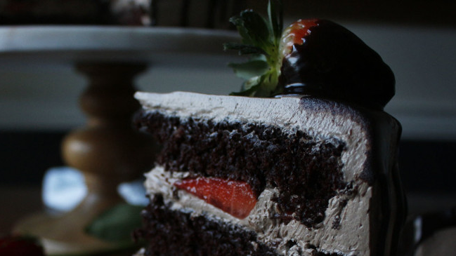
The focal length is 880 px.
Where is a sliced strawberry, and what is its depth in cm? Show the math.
Location: (222, 193)
Edges: (177, 181), (255, 204)
Size in the image = sqrt((255 - 177)^2 + (204 - 181)^2) = 81 px
Physical size ≈ 3.2 cm
Distance from the camera = focal length * physical size / size in the image = 880 * 3.2 / 81 = 34.8 cm
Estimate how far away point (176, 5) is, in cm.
49.1
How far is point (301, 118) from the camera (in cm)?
30.7
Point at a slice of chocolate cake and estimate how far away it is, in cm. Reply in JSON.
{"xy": [270, 235], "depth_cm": 32.5}
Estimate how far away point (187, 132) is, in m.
0.350
